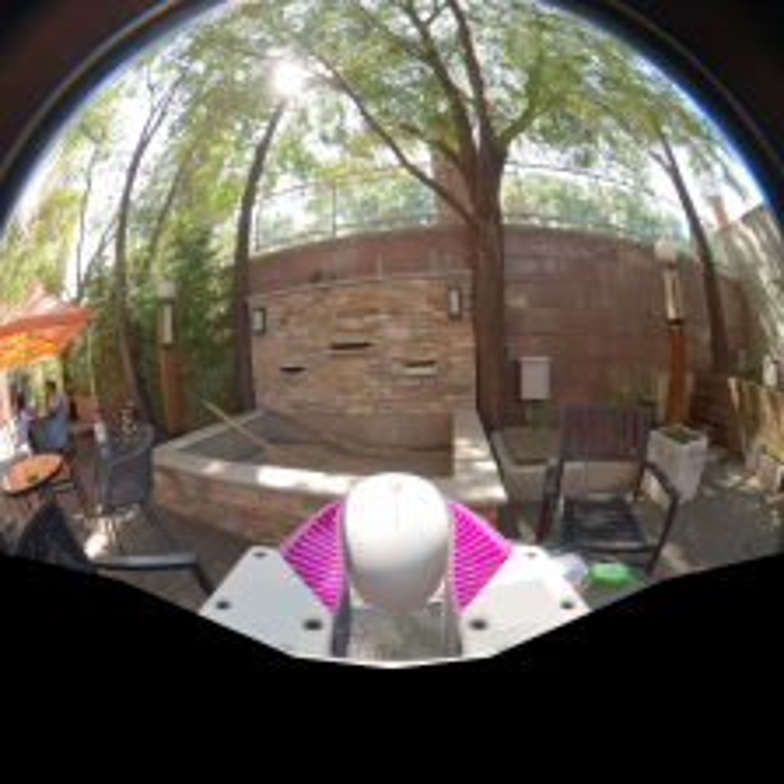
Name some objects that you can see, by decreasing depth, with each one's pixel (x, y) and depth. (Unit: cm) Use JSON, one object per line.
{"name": "gray electrical box", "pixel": [533, 372], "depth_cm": 302.7}
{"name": "wall lantern", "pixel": [166, 288], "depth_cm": 257.9}
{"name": "black armchair", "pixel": [589, 432], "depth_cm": 121.5}
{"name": "green packet", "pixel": [600, 572], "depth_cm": 39.1}

